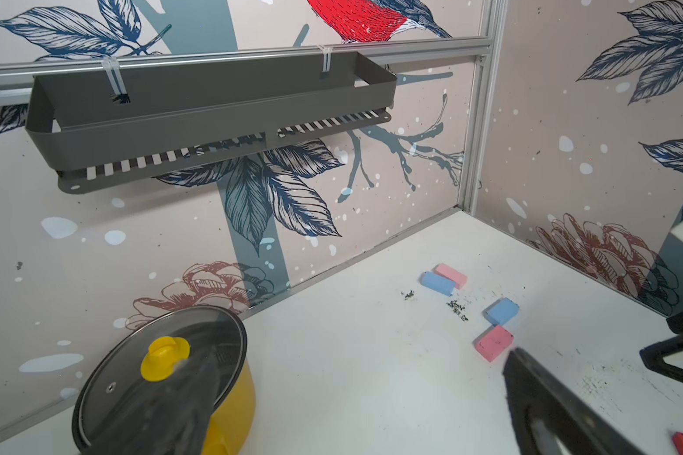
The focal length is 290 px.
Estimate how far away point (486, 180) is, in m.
0.843
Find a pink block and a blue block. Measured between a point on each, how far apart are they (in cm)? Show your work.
Pink block: pixel (496, 341), depth ≈ 48.1 cm
Blue block: pixel (432, 281), depth ≈ 60.4 cm
Gap across the image ≈ 9.4 cm
Depth gap = 60.4 - 48.1 = 12.3 cm
Distance = √(gap across the image² + depth gap²) = √(9.4² + 12.3²) = 15.5 cm
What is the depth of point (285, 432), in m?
0.390
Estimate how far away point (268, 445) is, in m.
0.380
